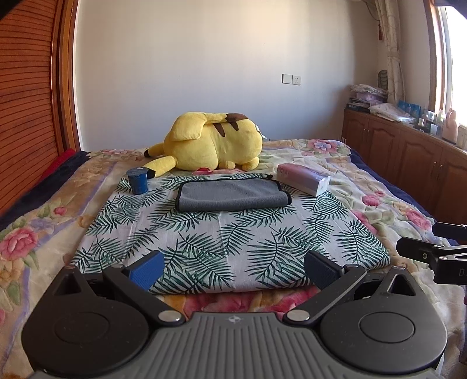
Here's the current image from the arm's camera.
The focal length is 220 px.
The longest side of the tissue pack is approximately 0.18 meters.
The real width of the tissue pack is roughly 0.08 meters.
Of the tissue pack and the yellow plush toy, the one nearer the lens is the tissue pack.
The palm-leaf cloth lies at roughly 0.43 meters from the camera.
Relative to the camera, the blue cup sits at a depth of 0.58 meters.
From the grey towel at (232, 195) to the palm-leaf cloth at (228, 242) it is 0.18 meters.
